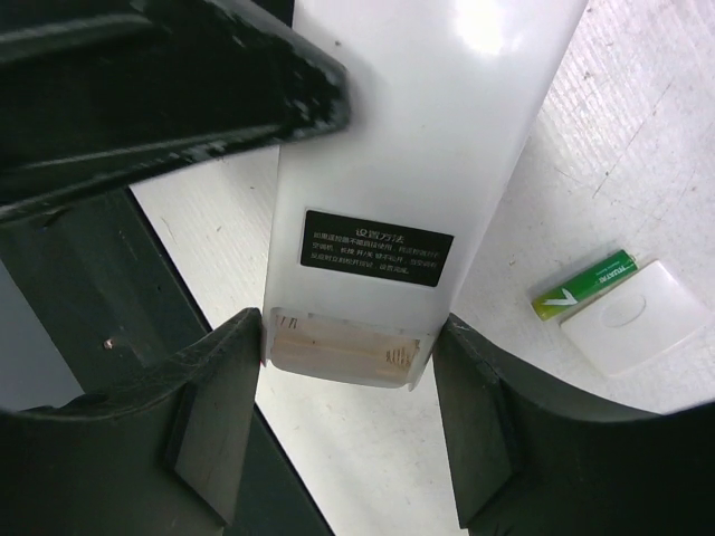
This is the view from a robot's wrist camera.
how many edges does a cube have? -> A cube has 12 edges.
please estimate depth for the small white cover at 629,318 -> 18.3 centimeters
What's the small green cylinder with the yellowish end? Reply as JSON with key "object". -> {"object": "battery"}
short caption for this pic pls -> Gripper holding a white remote
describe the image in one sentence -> A gripper holds a white remote-like device with its back and empty-looking compartment in view, above a scuffed pale surface where a small green cylinder and a white plastic piece lie.
